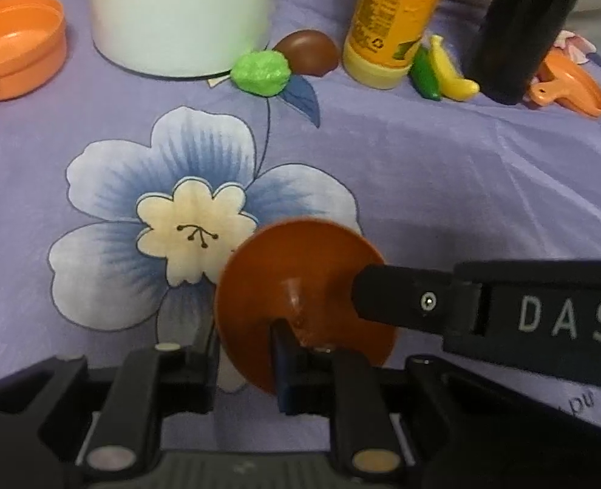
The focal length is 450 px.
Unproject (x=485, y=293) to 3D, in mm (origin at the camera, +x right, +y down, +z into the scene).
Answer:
(43, 11, 98)

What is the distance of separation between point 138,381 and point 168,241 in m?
0.151

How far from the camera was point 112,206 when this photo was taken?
229 millimetres

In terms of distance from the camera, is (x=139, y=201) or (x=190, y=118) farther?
(x=190, y=118)

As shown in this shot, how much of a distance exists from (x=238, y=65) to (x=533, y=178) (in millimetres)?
237

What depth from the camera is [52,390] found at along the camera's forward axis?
2.99 inches

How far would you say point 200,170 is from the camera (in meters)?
0.254

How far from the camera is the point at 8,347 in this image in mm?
178

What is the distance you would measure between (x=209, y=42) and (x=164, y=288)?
0.166 meters

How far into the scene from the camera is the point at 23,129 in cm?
23.9

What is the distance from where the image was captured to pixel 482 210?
288mm

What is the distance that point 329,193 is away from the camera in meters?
0.266

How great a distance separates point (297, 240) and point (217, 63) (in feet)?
0.580

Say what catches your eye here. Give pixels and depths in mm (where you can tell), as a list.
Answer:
- small brown dish [299,291]: 177 mm
- orange bowl [8,45]

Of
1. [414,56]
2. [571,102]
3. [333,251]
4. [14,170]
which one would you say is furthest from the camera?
[571,102]

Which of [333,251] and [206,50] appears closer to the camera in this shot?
[333,251]

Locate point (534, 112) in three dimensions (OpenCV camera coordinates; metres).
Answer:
(0.216, -0.114, 0.358)

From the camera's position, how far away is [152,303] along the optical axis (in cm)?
20.9
